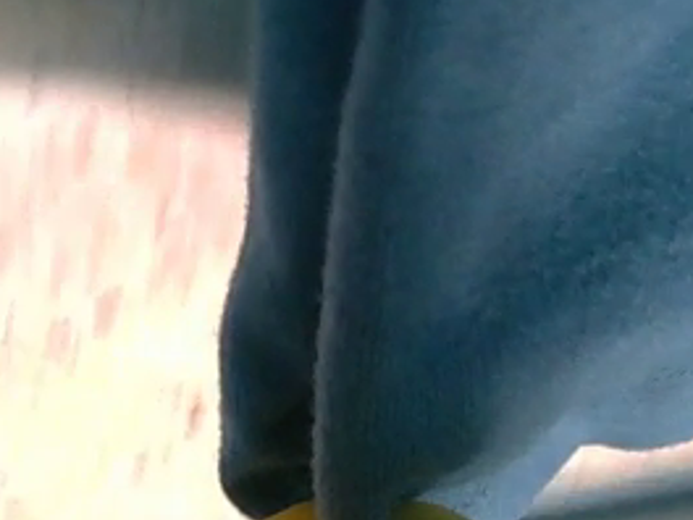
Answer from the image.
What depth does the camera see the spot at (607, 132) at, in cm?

12

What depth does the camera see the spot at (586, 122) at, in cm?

12

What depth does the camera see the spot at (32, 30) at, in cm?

10

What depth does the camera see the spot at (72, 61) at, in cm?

11

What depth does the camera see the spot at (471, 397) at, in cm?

11

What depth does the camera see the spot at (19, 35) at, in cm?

10

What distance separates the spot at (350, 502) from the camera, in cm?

9

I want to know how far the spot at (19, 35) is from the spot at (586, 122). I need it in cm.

6

